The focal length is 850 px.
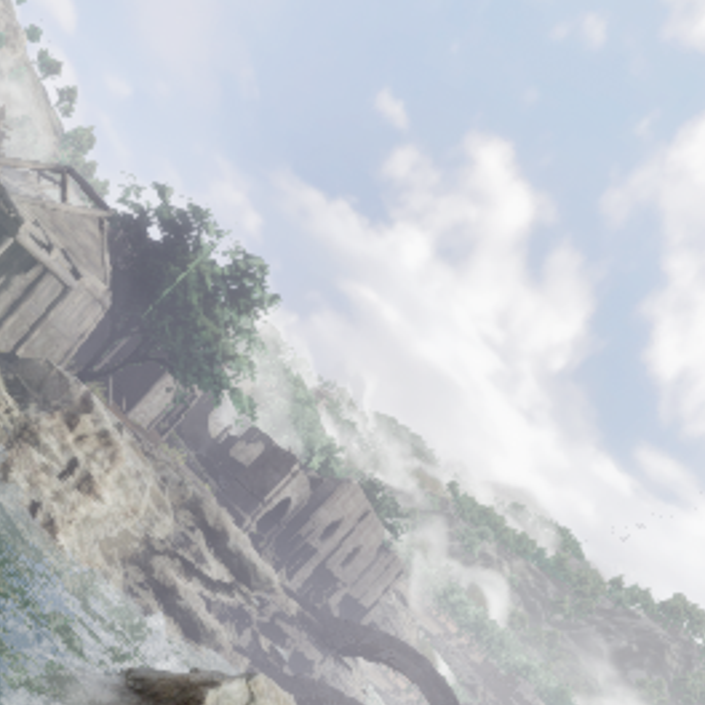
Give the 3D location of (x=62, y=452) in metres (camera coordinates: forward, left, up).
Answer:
(32.50, 11.61, -3.98)

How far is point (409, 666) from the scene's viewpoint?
57.3 m

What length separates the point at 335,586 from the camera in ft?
255

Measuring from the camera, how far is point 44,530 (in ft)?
90.4

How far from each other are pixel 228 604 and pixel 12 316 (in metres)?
17.9

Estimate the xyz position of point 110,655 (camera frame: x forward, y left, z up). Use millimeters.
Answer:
(23002, 6769, -8356)

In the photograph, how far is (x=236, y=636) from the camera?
4095cm

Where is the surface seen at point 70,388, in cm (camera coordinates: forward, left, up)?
(3418, 1188, -150)

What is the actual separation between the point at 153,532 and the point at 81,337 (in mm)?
10509

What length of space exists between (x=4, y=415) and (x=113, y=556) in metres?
7.39

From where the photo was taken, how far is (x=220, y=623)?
41.1 meters

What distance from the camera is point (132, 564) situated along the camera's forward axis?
35.9 metres

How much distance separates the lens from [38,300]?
38.4 meters

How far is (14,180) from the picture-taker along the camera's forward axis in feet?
227

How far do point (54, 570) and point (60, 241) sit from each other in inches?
701

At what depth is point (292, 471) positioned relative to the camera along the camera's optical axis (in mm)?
62135

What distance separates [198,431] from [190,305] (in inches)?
1250
